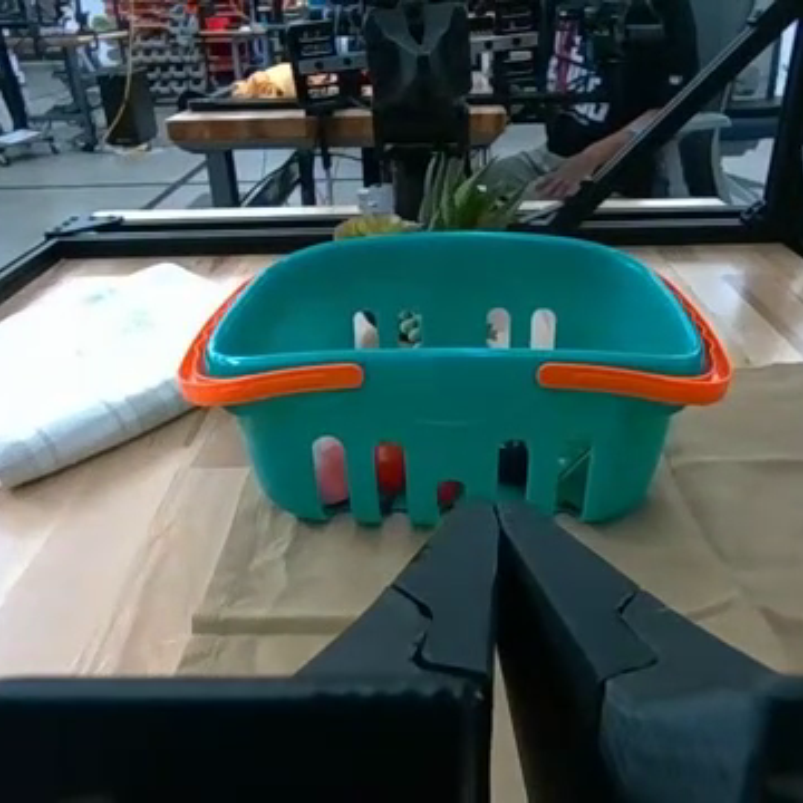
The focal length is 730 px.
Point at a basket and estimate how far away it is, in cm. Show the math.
Location: (578, 400)
Edges: (181, 385), (730, 371)
Apparent span = sqrt((730 - 181)**2 + (385 - 371)**2) = 549 px
Physical span ~ 22.1 cm
Depth = focal length * physical span / apparent span = 730 * 22.1 / 549 = 29.4 cm
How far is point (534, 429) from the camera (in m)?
0.295
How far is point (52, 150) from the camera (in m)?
4.876
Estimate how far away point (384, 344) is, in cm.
43.1
